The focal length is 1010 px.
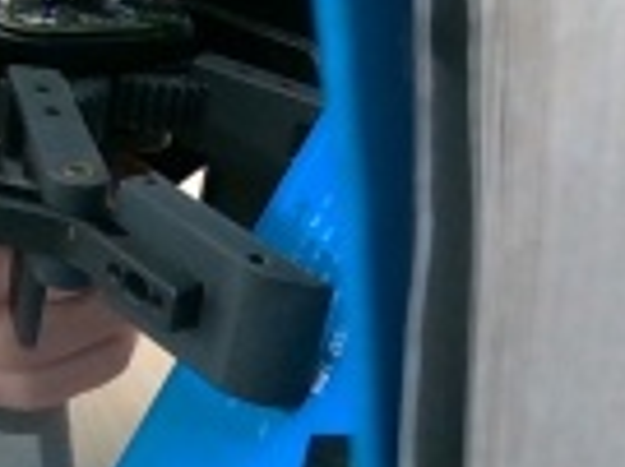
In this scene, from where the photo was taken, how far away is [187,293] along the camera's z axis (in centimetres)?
15.2

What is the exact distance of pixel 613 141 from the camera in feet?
0.170

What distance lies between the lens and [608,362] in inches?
2.10

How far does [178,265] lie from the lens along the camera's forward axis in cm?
15.8

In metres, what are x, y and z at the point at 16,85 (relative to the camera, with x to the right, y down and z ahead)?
(-0.055, -0.028, 0.204)

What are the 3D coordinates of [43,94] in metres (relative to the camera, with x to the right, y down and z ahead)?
(-0.050, -0.026, 0.202)

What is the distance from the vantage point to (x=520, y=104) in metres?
0.052

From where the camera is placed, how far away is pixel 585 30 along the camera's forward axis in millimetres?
51

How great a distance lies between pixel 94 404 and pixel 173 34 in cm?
23.3

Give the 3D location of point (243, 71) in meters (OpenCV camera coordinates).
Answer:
(-0.015, -0.037, 0.239)

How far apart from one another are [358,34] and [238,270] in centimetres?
9.4

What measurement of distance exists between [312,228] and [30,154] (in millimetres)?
58

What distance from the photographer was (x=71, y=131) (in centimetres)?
19.1

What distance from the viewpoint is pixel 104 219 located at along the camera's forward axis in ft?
0.577

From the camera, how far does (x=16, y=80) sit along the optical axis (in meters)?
0.205

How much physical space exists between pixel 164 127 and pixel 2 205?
0.211ft
